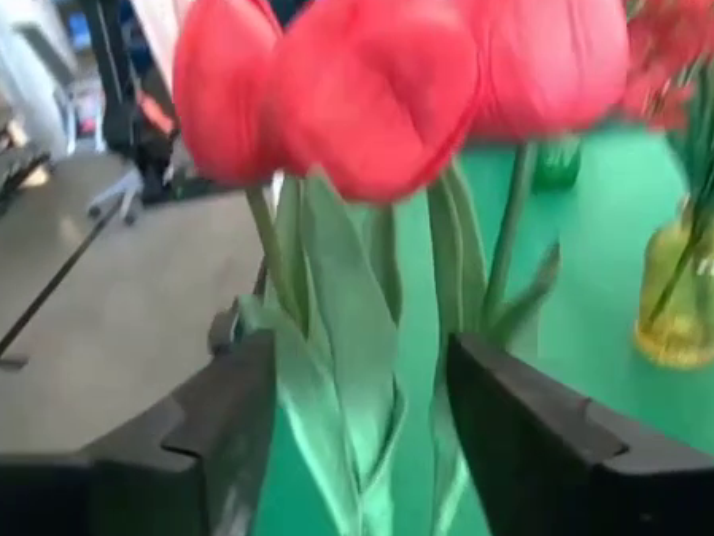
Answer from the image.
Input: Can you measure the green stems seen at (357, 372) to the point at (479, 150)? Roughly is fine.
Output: 812 millimetres
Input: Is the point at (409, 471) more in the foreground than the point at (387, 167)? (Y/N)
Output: N
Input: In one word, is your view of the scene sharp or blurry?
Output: Blurry
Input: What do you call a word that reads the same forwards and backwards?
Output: A palindrome
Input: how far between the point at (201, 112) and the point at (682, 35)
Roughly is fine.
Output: 228 millimetres
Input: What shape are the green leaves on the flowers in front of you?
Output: Long and pointed
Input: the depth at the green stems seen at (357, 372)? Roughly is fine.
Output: 124 millimetres
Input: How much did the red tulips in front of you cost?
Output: I can't tell what the tulips cost from this photo.
